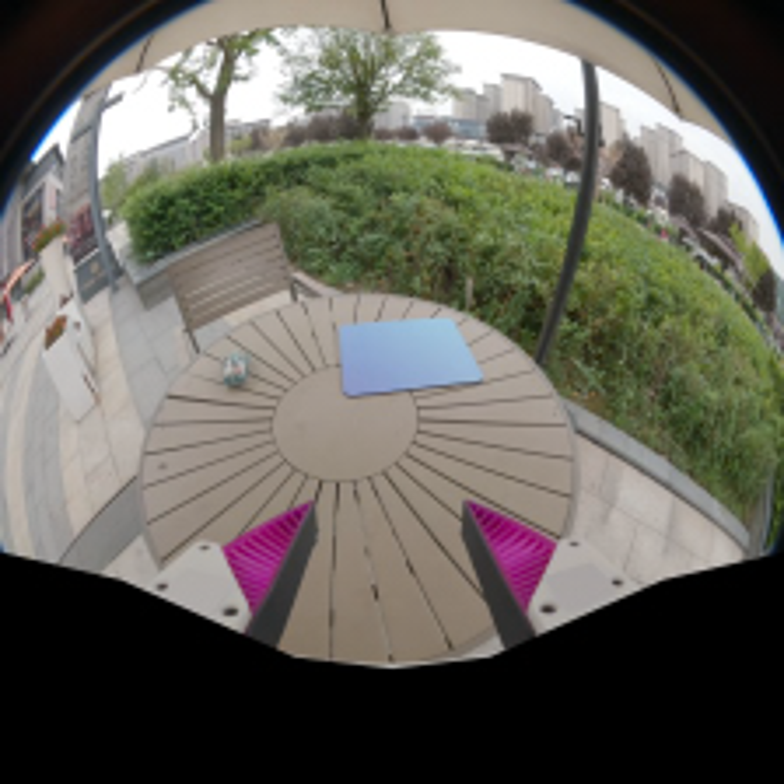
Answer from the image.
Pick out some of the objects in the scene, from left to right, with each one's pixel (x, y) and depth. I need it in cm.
brown slatted chair: [250, 264], 102.2 cm
blue rectangular mat: [432, 351], 61.8 cm
black metal pole: [586, 197], 59.8 cm

